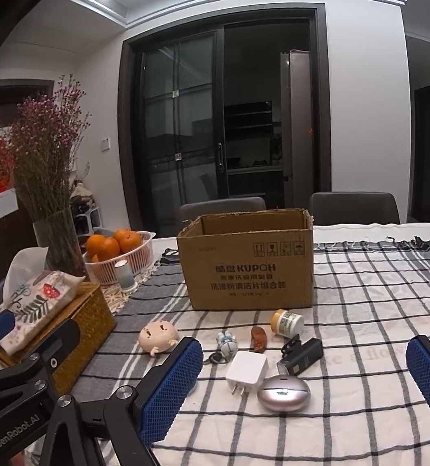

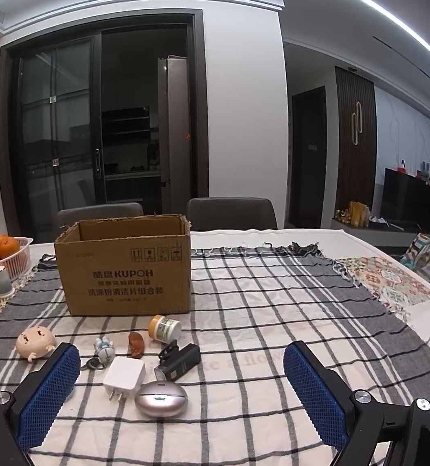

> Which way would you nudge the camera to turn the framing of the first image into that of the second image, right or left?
right
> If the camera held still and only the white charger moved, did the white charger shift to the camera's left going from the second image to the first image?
no
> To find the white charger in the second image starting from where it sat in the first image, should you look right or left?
left
